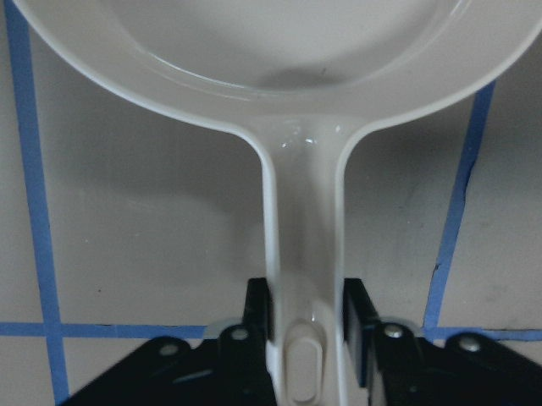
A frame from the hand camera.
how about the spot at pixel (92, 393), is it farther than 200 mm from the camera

nope

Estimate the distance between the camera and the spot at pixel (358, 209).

230 mm

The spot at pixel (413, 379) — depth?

82 mm

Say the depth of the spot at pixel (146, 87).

161 mm

